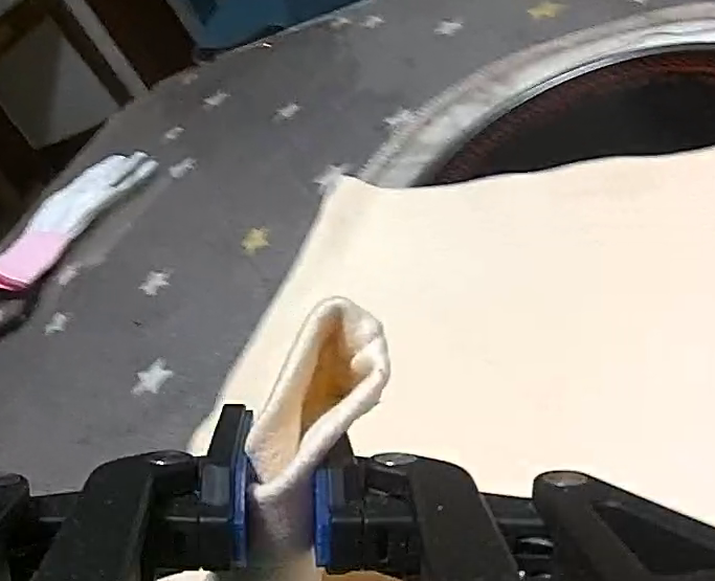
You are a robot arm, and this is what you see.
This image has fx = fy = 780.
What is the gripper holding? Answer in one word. Fabric
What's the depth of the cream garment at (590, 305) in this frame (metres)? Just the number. 0.283
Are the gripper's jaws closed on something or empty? The jaws are closed on something.
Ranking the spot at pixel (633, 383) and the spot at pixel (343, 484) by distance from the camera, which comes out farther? spot at pixel (633, 383)
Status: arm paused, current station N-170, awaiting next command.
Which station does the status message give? Station N-170
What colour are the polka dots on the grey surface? They're stars, not dots; white and yellow.
